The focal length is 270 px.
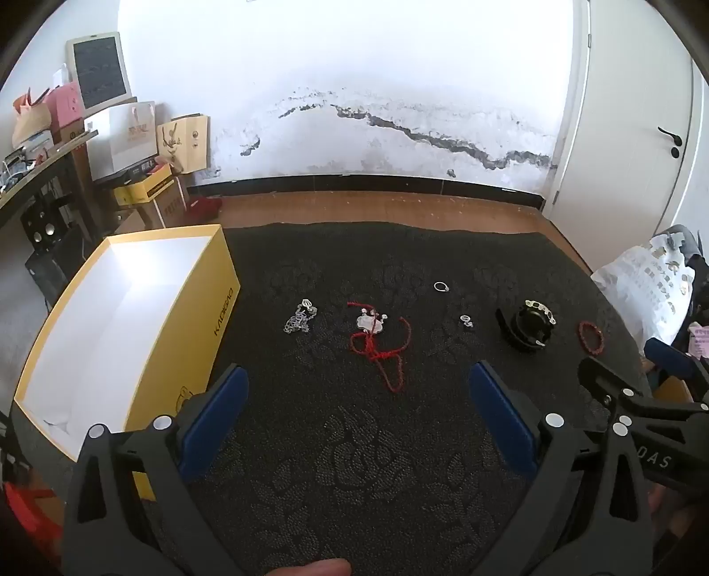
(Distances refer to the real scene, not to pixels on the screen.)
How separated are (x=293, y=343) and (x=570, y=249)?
67.80 inches

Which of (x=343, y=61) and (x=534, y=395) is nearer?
(x=534, y=395)

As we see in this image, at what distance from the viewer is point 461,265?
417 mm

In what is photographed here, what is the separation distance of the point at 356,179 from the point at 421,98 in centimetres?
62.0

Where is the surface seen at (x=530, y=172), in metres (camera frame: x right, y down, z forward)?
(1.174, -0.772, 1.430)

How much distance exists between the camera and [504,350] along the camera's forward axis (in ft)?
0.987

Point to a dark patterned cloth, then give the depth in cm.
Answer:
(355, 465), 21.0 cm

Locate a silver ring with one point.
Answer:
(441,286)

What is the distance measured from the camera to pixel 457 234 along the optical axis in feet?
1.583

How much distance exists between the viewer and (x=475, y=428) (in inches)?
9.18

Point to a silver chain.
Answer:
[300, 318]

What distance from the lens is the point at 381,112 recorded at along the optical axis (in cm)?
124.6

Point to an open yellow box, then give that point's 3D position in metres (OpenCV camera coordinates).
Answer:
[133,319], at (-0.335, 0.048, 0.307)

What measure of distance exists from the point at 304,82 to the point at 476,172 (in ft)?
3.736

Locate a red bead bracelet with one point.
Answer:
(590, 337)

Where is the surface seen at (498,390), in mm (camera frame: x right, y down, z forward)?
(51, 37, 82)

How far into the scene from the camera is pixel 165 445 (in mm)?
52

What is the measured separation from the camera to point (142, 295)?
1.115 ft

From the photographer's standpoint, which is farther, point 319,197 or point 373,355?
point 319,197

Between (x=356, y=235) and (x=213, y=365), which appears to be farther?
(x=356, y=235)

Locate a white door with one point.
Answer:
[634, 133]

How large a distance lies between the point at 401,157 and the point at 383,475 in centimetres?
155.3

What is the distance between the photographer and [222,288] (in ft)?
0.995
